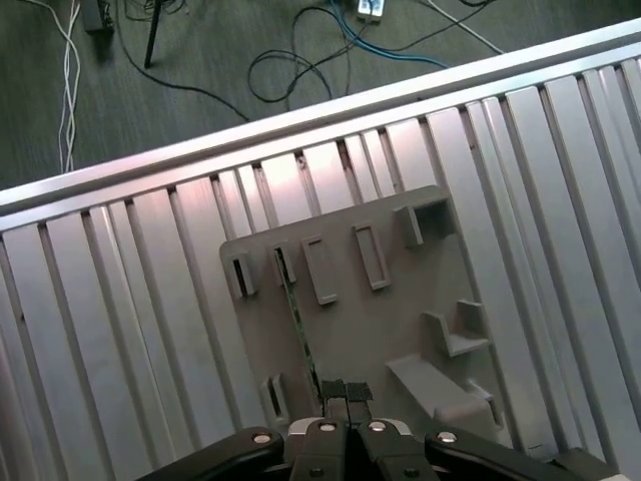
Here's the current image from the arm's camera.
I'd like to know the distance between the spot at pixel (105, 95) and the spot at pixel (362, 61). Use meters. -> Roughly 0.789 m in a straight line.
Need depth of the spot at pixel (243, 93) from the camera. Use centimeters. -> That's 120.3 cm.
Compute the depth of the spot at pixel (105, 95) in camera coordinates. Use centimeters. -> It's roughly 119.1 cm from the lens.
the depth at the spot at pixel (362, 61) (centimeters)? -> I'd say 122.1 cm.
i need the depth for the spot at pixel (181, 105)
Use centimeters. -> The camera is 119.5 cm from the spot at pixel (181, 105).
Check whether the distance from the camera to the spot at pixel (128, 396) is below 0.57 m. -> yes
